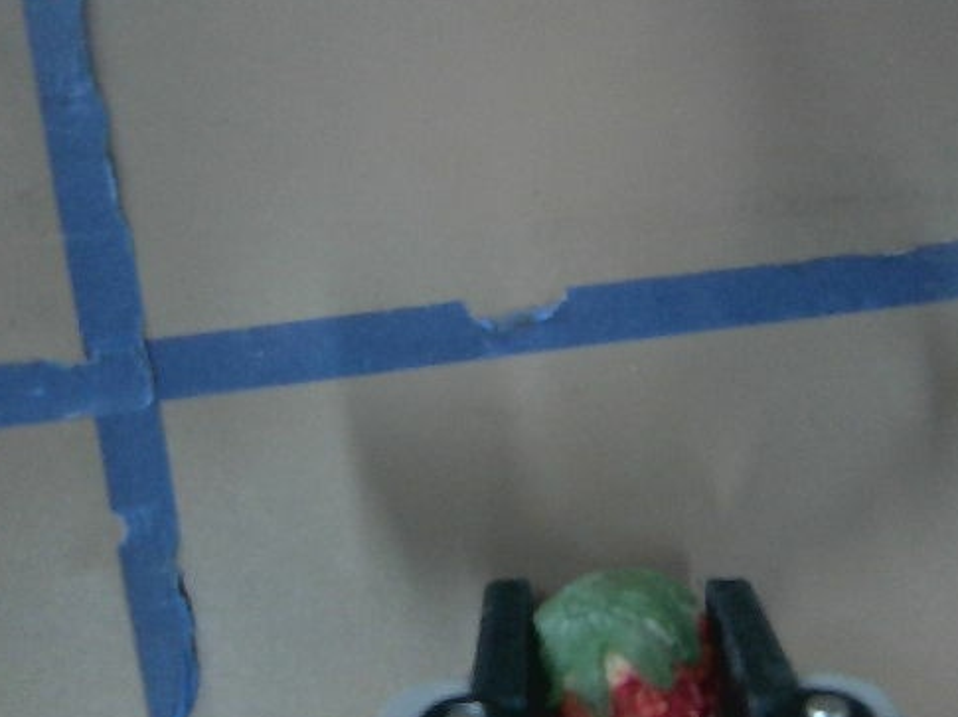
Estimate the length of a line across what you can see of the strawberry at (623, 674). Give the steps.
Physical span ≈ 2.4 cm
Opposite edges: (547, 679), (712, 670)
Apparent span = √((712 − 547)² + (679 − 670)²) = 165 px
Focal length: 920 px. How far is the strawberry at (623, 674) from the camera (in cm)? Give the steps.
Depth = focal length × physical span ÷ apparent span = 920 × 2.4 ÷ 165 = 13.4 cm
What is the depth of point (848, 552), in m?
0.160
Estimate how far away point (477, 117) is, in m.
0.144
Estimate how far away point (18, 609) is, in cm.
14.6
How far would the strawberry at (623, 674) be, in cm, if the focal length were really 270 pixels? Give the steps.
Depth = focal length × physical span ÷ apparent span = 270 × 2.4 ÷ 165 = 3.9 cm
